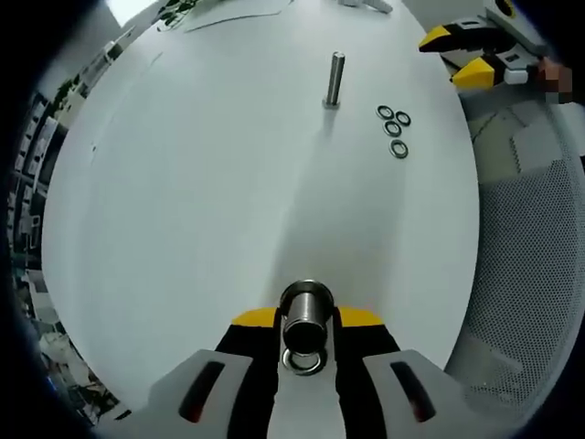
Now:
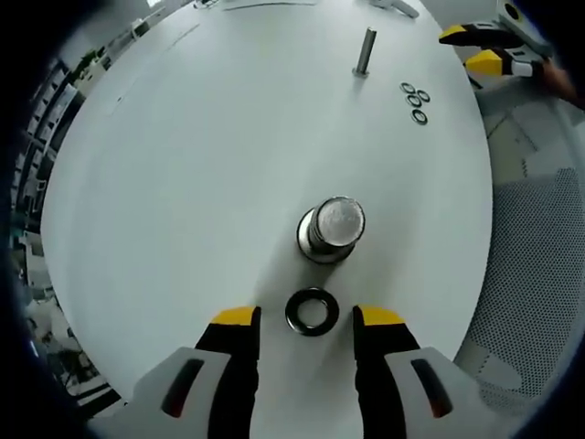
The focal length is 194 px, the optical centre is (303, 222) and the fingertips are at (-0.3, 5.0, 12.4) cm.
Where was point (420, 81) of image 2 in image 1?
[399, 100]
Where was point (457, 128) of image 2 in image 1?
[441, 149]
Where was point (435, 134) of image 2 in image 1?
[417, 165]
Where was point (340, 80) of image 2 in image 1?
[311, 112]
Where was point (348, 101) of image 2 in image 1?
[320, 137]
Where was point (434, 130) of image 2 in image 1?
[416, 160]
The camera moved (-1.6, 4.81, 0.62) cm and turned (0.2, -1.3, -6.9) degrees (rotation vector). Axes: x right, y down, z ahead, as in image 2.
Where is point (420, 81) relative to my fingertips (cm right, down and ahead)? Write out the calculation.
In image 1: (399, 100)
Lens distortion: too large to triangulate
Depth ≈ 15.7 cm
Right of the camera ≈ 14.4 cm
Down from the camera ≈ -17.3 cm
From the fingertips = (right, down, depth) − fingertips = (14.4, -17.3, 15.7) − (-0.3, 5.0, 12.4) = (14.7, -22.3, 3.3) cm
Between the fingers? no
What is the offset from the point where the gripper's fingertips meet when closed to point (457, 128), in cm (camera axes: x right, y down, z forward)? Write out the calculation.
In image 1: (441, 149)
Lens distortion: too large to triangulate
Depth ≈ 14.6 cm
Right of the camera ≈ 17.2 cm
Down from the camera ≈ -10.6 cm
From the fingertips = (right, down, depth) − fingertips = (17.2, -10.6, 14.6) − (-0.3, 5.0, 12.4) = (17.5, -15.6, 2.2) cm
Between the fingers? no
